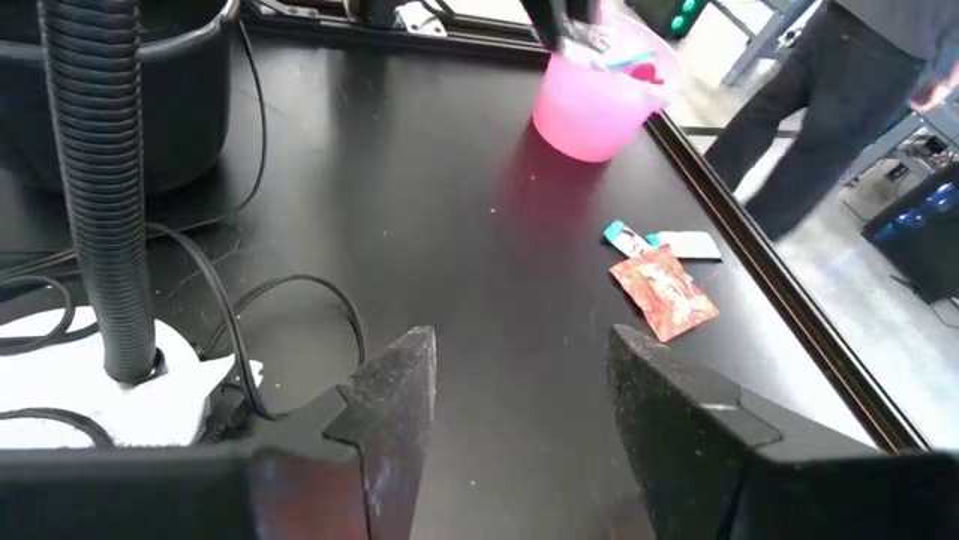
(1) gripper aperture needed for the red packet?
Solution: ~8.0 cm.
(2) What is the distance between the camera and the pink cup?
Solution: ~50.4 cm.
